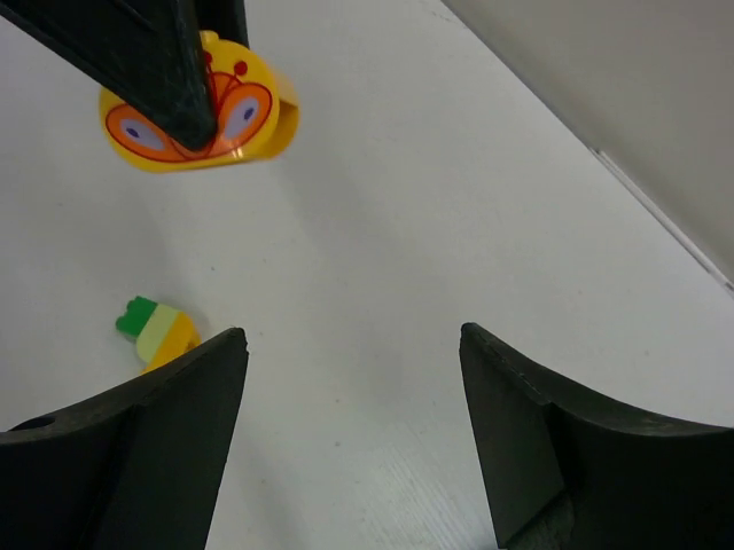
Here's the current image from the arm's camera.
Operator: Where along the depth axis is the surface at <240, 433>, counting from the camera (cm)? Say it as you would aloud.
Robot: Thirty-six centimetres.
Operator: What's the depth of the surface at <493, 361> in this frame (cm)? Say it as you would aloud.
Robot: Eleven centimetres.
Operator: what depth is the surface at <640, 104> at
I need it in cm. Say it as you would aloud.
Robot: Fifty-four centimetres.
